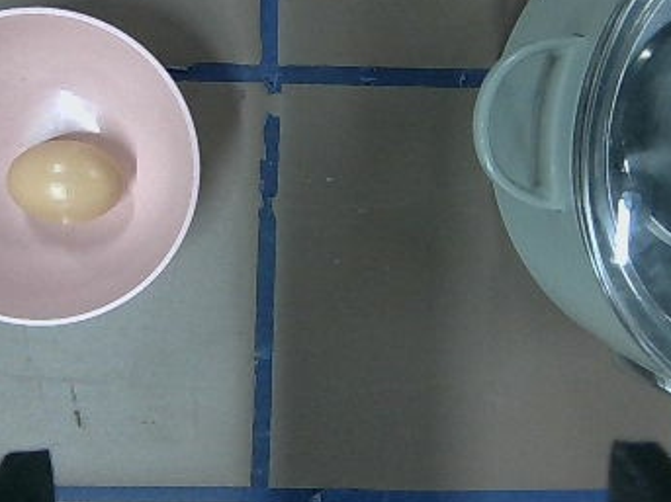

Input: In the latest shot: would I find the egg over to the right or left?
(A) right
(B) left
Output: B
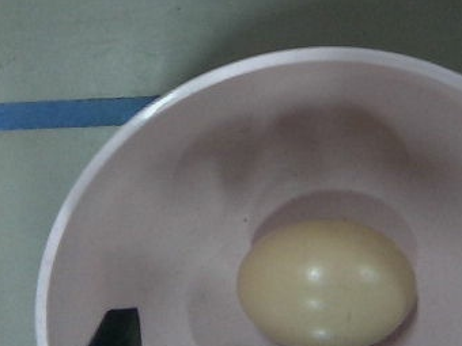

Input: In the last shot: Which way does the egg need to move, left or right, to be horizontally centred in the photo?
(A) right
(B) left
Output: B
